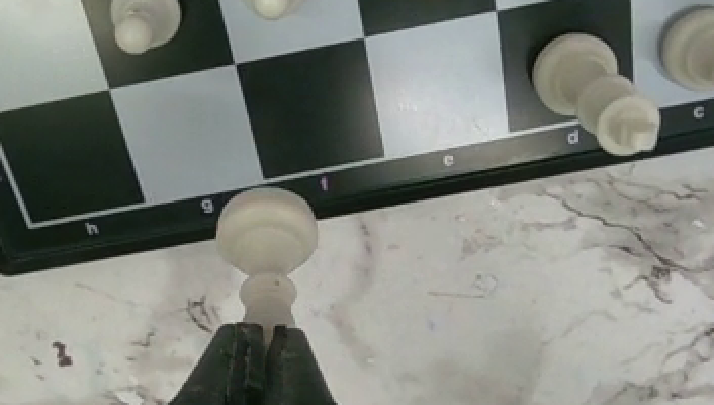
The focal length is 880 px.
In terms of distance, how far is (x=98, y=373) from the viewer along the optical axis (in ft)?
0.887

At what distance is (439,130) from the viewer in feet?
0.731

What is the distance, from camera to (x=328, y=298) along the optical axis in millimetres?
263

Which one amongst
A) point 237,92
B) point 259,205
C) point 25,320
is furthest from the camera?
point 25,320

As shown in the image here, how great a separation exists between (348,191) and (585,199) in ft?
0.235

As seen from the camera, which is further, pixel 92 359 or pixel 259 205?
pixel 92 359

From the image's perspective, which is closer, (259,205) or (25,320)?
(259,205)

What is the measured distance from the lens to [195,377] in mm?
113

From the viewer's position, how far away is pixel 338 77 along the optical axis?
215 mm

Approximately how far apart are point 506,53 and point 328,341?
106 millimetres

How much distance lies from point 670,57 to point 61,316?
0.183 m

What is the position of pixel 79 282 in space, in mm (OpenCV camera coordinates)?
(-82, 24, 255)

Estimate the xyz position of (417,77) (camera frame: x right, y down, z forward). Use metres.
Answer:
(0.014, -0.030, 0.216)

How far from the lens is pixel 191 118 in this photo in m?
0.217

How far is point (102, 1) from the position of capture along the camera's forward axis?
7.95 inches

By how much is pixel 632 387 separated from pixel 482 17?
0.463 ft

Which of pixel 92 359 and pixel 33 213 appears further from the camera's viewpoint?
pixel 92 359

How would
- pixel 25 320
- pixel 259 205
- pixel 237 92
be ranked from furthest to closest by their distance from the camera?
1. pixel 25 320
2. pixel 237 92
3. pixel 259 205

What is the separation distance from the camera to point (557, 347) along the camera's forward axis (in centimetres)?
27.7

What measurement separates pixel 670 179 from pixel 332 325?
0.106 metres

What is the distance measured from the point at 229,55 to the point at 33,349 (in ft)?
0.393

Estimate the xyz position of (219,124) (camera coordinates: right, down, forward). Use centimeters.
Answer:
(-3.5, -1.9, 21.8)

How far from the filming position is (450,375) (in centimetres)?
28.0
